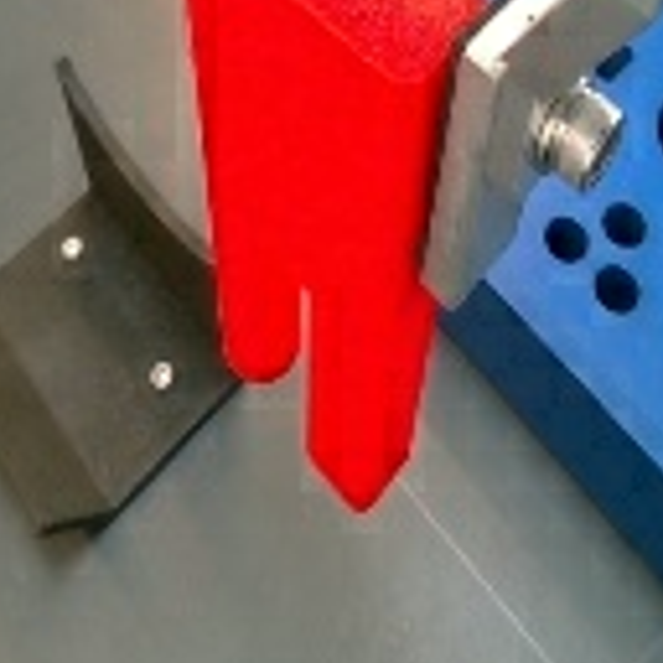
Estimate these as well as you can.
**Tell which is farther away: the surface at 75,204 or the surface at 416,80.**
The surface at 75,204.

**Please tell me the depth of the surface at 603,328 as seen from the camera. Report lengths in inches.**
13.2 in.

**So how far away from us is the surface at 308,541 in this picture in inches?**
13.8 in.

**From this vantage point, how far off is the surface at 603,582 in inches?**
13.5 in.

